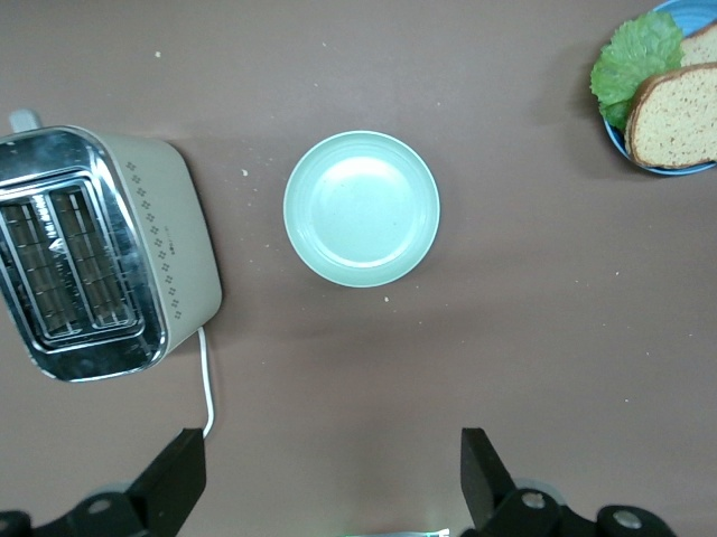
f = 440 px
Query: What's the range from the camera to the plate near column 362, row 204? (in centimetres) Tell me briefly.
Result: It's 57.0 cm away.
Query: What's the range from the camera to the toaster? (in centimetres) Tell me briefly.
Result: It's 44.5 cm away.
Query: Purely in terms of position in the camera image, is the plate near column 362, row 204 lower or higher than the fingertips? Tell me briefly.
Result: In the camera image, the plate near column 362, row 204 appears higher than the fingertips.
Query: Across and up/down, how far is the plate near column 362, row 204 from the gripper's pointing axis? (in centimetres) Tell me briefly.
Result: Go 1.0 cm right and 11.7 cm up.
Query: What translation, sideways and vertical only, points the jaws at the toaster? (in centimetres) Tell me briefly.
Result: You'd go 25.0 cm left and 3.1 cm up.
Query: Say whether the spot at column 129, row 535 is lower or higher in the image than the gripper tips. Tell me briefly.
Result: In the image, the spot at column 129, row 535 appears lower than the gripper tips.
